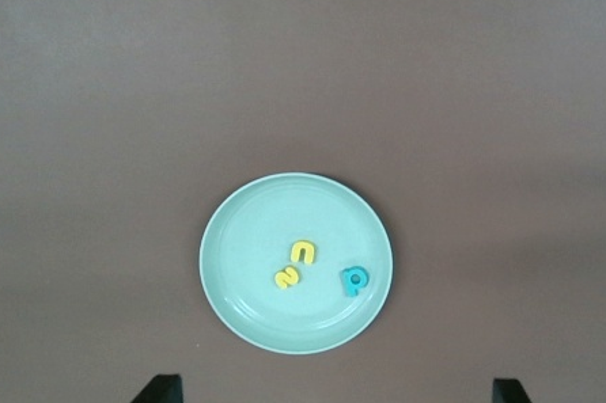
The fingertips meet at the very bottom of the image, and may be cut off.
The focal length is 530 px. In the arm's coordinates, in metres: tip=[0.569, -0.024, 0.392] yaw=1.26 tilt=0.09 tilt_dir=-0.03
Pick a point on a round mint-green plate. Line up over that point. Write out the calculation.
Round mint-green plate: pixel (302, 304)
Going straight down, the gripper lands at: (353, 182)
Error right in the picture ≈ -0.058 m
Error up in the picture ≈ -0.133 m
Picture right, in the arm's axes = (cos(yaw), sin(yaw)) = (cos(1.26), sin(1.26)) = (0.306, 0.952)
Picture up, in the arm's axes = (-sin(yaw), cos(yaw)) = (-0.952, 0.306)
Move = error right × picture right + error up × picture up = -0.058 × (0.306, 0.952) + (-0.133) × (-0.952, 0.306) = (0.109, -0.096) m
New position = tip + move = (0.569, -0.024) + (0.109, -0.096) = (0.678, -0.120) m
Distance to move = √(0.109² + (-0.096)²) = 0.145 m
Already lined up (within 0.02 m)? 0.145 ≥ 0.02, so no
